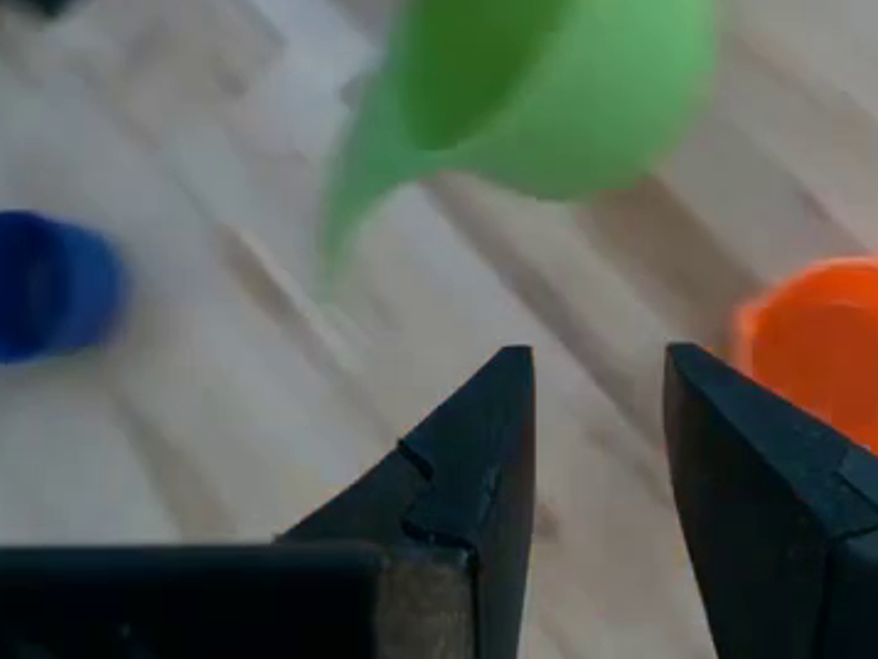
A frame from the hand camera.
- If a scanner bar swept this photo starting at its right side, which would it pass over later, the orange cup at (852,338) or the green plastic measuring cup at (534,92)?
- the green plastic measuring cup
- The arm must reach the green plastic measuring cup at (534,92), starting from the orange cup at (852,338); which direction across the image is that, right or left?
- left
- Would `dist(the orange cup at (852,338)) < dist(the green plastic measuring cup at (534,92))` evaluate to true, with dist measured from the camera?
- no
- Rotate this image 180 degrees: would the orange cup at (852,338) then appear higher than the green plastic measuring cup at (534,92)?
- yes
